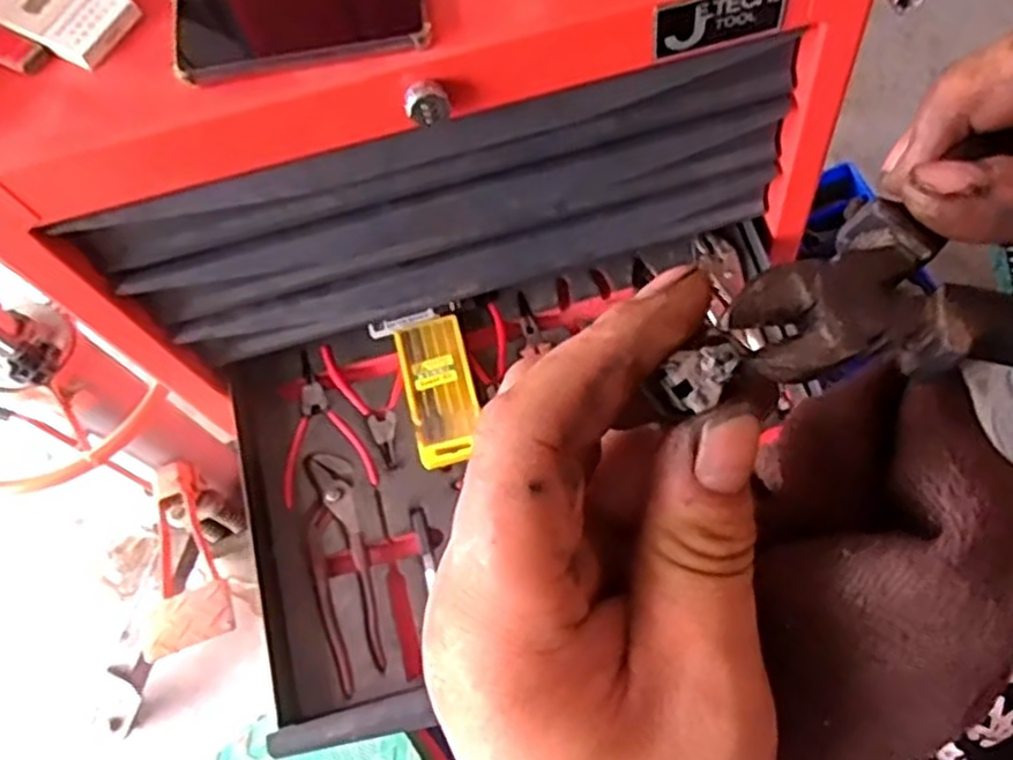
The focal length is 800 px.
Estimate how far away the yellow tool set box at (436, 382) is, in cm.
81.8
